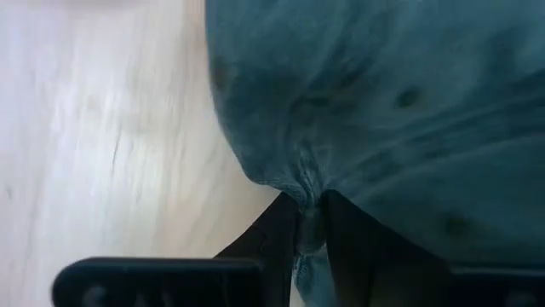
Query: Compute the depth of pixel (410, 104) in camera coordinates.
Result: 5 inches
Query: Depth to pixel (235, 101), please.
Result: 5 inches
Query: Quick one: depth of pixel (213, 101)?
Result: 5 inches
